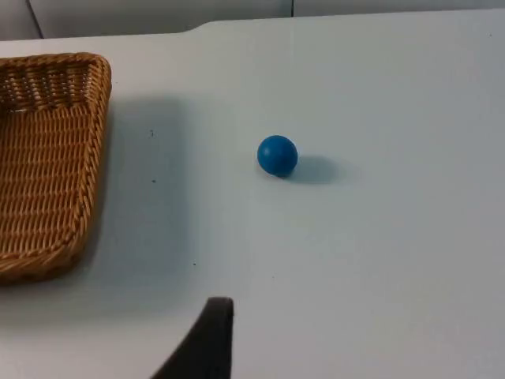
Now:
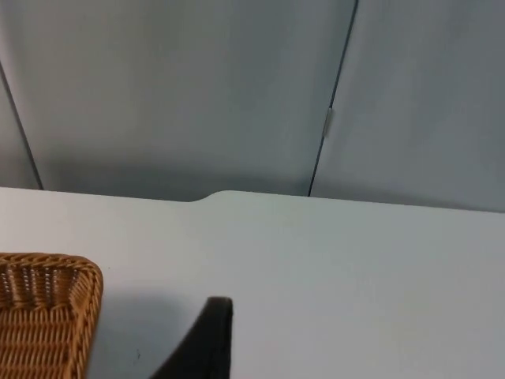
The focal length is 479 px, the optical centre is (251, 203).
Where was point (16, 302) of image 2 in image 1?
[38, 106]
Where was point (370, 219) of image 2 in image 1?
[350, 25]
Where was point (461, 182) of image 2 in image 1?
out of view
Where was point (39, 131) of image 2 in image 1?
out of view
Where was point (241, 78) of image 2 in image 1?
out of view
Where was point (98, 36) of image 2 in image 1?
out of view
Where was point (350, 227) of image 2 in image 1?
[332, 33]
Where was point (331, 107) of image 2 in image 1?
out of view
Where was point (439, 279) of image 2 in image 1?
[416, 57]
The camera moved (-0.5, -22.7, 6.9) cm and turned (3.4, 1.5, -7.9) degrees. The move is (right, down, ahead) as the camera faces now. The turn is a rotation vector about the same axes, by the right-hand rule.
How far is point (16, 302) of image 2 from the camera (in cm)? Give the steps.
Same point in image 1: (38, 106)
Lens distortion: small
Without the rotation = (38, 106) rotated by (-3.4, -1.5, 7.9) degrees = (39, 105)
Disparity in y = 105 - 302 = -197 px
Pixels from centre = 105 - 203 = -98 px
Depth = (focal length * move down - pixels from centre * move ahead) / disparity = (479 * (-22.7) - (-98) * 6.9) / (-197) = (-10873.3 - (-676.2)) / (-197) = -10197.1 / (-197) = 51.8 cm
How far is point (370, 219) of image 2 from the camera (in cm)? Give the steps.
Same point in image 1: (350, 25)
Lens distortion: small
Without the rotation = (350, 25) rotated by (-3.4, -1.5, 7.9) degrees = (356, 71)
Disparity in y = 71 - 219 = -148 px
Pixels from centre = 71 - 203 = -132 px
Depth = (focal length * move down - pixels from centre * move ahead) / disparity = (479 * (-22.7) - (-132) * 6.9) / (-148) = (-10873.3 - (-910.8)) / (-148) = -9962.5 / (-148) = 67.3 cm
